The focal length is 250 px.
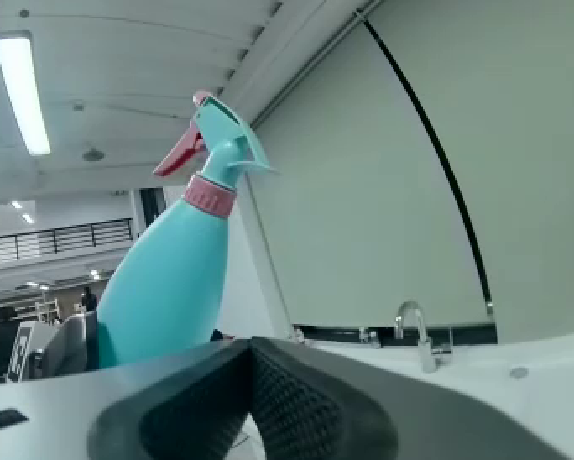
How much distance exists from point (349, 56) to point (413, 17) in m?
0.49

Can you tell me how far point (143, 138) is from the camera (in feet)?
7.88

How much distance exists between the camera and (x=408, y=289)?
1554mm

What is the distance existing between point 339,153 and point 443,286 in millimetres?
1089

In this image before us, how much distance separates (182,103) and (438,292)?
2.58 m

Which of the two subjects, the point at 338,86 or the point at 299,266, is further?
the point at 299,266

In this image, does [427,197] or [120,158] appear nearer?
[427,197]

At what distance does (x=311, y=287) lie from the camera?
221.9 cm

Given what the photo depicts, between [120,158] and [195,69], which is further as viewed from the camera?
[120,158]

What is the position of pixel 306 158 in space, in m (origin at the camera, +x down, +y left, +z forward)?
(-0.572, -0.163, 1.992)

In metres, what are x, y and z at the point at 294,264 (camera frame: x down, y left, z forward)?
(0.317, -0.072, 2.321)

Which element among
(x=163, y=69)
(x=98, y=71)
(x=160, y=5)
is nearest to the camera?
(x=160, y=5)

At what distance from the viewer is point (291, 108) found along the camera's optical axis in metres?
1.99

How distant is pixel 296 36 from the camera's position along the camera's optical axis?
1498 mm

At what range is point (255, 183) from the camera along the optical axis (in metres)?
2.54

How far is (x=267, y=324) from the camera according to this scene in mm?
2465

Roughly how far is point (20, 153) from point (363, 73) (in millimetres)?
3201

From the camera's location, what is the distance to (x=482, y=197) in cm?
115.6

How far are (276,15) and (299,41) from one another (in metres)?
0.27

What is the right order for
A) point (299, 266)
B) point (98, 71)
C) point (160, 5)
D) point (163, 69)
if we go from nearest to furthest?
point (160, 5), point (98, 71), point (163, 69), point (299, 266)

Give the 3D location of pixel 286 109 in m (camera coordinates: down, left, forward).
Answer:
(-1.026, -0.011, 2.035)

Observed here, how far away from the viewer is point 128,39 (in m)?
1.23

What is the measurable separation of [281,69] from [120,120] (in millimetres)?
1576
